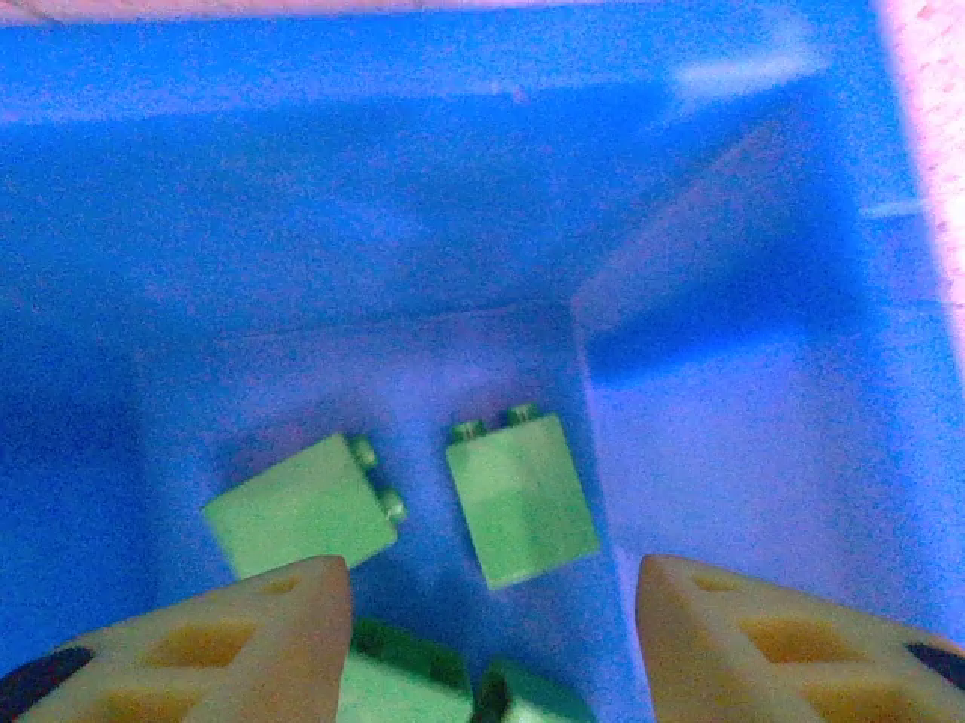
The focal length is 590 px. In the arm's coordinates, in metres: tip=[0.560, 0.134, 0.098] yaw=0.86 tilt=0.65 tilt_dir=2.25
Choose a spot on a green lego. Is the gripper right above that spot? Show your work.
Green lego: pixel (514, 473)
Going straight down, the gripper lands at: (458, 537)
Gap right in the image ≈ 0.014 m
Gap up in the image ≈ 0.017 m
Image right, in the arm's axes = (cos(yaw), sin(yaw)) = (cos(0.86), sin(0.86)) = (0.652, 0.758)
Image up, in the arm's axes = (-sin(yaw), cos(yaw)) = (-0.758, 0.652)
Move = gap right * image right + gap up * image up = 0.014 * (0.652, 0.758) + 0.017 * (-0.758, 0.652) = (-0.004, 0.022) m
Target = tip + move = (0.560, 0.134) + (-0.004, 0.022) = (0.556, 0.156) m
Distance to move = sqrt((-0.004)^2 + 0.022^2) = 0.022 m
Lined up (within 0.02 m)? 0.022 >= 0.02, so no
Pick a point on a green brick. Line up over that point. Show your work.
Green brick: pixel (400, 678)
Going straight down, the gripper lands at: (458, 537)
Gap right in the image ≈ -0.015 m
Gap up in the image ≈ -0.027 m
Image right, in the arm's axes = (cos(yaw), sin(yaw)) = (cos(0.86), sin(0.86)) = (0.652, 0.758)
Image up, in the arm's axes = (-sin(yaw), cos(yaw)) = (-0.758, 0.652)
Move = gap right * image right + gap up * image up = -0.015 * (0.652, 0.758) + (-0.027) * (-0.758, 0.652) = (0.011, -0.029) m
Target = tip + move = (0.560, 0.134) + (0.011, -0.029) = (0.571, 0.105) m
Distance to move = sqrt(0.011^2 + (-0.029)^2) = 0.031 m
Lined up already (within 0.02 m)? 0.031 >= 0.02, so no
